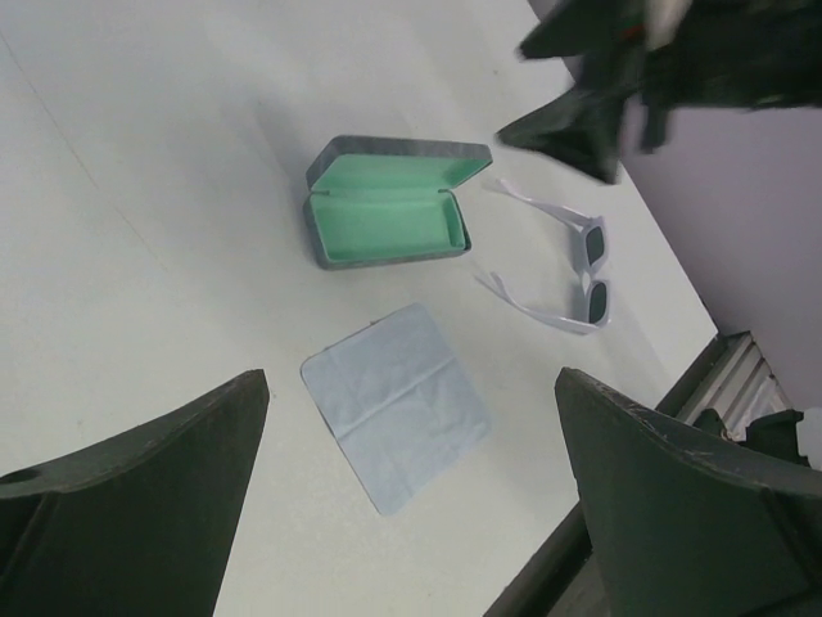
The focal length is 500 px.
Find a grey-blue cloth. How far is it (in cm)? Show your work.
Position in the image: (403, 411)
Edges: (358, 333), (439, 472)
Span in the image = sqrt((439 - 358)^2 + (472 - 333)^2) = 161 px
Real span: about 13.3 cm
Depth = focal length * real span / span in the image = 500 * 13.3 / 161 = 41.3 cm
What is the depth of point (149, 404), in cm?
32.0
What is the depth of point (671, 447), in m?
0.087
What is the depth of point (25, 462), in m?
0.278
